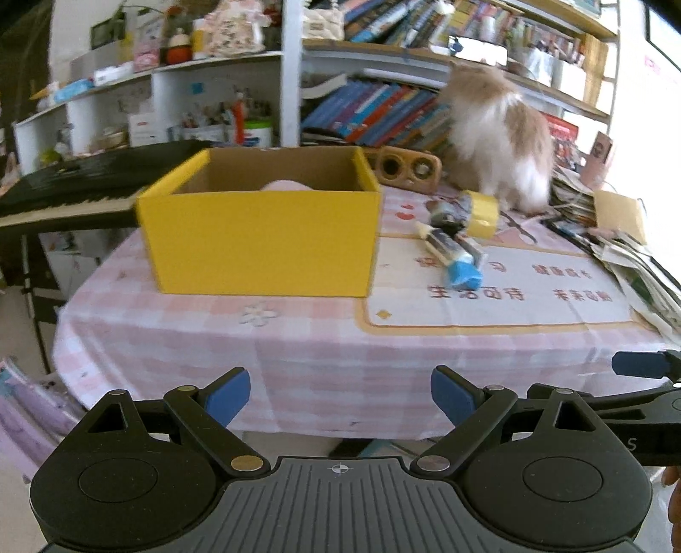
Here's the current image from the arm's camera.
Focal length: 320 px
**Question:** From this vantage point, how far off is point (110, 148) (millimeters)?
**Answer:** Roughly 788 mm.

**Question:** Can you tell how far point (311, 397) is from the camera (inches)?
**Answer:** It's 13.2 in away.

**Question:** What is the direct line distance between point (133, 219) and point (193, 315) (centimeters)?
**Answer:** That's roughly 36.4 cm.

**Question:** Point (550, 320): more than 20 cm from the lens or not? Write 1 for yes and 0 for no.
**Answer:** 1

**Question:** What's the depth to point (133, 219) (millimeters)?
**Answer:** Close to 507 mm.

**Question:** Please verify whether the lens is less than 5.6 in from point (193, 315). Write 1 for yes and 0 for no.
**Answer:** 0

